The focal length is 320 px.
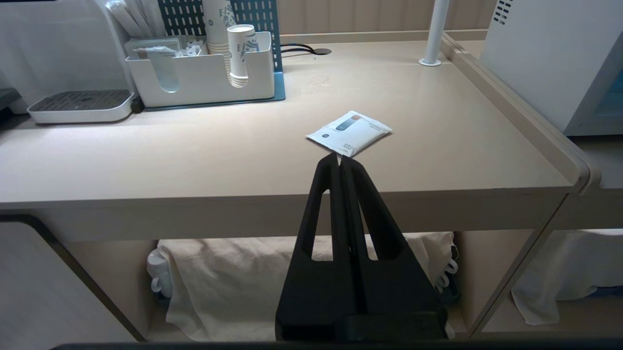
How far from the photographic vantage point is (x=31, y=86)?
649 millimetres

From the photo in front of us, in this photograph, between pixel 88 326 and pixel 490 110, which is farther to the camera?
pixel 88 326

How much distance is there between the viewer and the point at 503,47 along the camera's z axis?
666 millimetres

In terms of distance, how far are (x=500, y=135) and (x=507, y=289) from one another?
0.333 metres

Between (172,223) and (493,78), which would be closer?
(172,223)

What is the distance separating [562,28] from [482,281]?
51.6 cm

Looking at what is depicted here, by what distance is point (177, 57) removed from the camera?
613 mm

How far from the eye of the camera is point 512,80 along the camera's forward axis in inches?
25.39

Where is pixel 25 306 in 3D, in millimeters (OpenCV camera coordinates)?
(-580, 256, 636)

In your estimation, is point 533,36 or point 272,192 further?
point 533,36

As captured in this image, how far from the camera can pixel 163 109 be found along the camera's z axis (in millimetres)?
667

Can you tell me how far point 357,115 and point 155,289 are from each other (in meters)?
0.621

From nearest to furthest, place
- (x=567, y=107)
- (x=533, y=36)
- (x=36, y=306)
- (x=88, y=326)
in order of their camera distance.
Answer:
1. (x=567, y=107)
2. (x=533, y=36)
3. (x=36, y=306)
4. (x=88, y=326)

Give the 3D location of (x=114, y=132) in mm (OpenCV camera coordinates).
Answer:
(-378, -89, 601)

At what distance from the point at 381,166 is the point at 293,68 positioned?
45.2 cm

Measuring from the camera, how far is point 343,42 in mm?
968

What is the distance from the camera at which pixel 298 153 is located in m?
0.528

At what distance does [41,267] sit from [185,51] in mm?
470

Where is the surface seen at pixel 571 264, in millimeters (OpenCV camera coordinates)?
(615, 202, 748)

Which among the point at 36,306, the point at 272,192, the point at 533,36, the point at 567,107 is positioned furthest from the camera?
the point at 36,306

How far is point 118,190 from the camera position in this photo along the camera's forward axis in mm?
471

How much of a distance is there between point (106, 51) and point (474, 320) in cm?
100.3

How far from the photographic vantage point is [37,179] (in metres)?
0.496
